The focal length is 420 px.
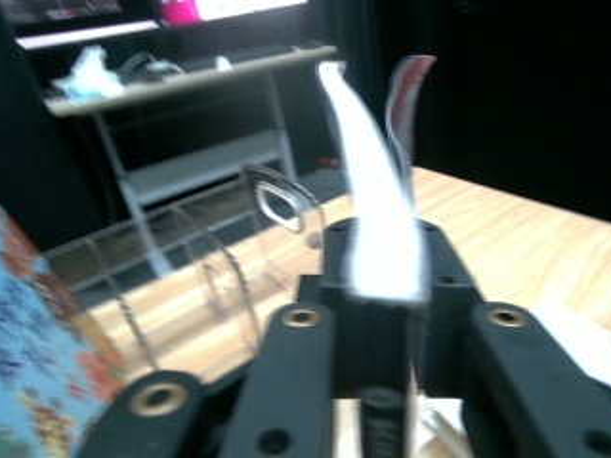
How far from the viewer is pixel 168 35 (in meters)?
1.845

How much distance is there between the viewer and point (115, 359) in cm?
40.0

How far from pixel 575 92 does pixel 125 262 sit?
1330 mm

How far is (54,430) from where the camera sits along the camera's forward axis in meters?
0.232

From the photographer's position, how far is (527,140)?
1375 millimetres

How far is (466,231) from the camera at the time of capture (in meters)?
0.513

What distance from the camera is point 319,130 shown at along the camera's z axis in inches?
97.54

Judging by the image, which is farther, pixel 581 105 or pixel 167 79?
pixel 167 79

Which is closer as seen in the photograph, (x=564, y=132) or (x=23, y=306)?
(x=23, y=306)

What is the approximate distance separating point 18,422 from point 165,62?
5.891 ft

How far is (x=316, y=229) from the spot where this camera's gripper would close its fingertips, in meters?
0.253

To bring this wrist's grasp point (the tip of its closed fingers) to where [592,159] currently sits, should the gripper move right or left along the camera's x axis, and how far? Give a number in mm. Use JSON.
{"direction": "right", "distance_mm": 872}

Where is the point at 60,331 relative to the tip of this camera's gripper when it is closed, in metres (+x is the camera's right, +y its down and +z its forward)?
(-0.197, 0.067, 0.203)

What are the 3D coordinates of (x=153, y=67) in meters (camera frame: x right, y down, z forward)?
(-0.590, -0.633, 1.674)

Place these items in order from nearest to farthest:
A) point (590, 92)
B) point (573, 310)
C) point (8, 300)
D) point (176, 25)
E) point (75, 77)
1. point (8, 300)
2. point (573, 310)
3. point (590, 92)
4. point (75, 77)
5. point (176, 25)

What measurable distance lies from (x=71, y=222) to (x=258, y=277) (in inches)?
52.27

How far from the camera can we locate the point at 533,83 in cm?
128.3

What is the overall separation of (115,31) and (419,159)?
49.27 inches

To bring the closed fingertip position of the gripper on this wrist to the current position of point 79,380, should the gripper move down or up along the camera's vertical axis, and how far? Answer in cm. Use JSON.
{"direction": "down", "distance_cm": 9.7}

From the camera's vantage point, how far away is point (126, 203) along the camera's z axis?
70.21 inches

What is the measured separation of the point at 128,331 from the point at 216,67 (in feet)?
4.135

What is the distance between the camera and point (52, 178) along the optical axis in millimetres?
1483

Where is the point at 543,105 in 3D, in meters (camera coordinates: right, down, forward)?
(0.772, -0.400, 1.282)

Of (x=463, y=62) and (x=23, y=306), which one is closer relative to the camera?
(x=23, y=306)

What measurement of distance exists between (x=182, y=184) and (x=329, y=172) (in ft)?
2.972

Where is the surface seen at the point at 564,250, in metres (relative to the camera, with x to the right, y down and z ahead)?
(0.293, 0.025, 0.445)

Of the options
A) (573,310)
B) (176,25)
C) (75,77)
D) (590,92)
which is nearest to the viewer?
(573,310)
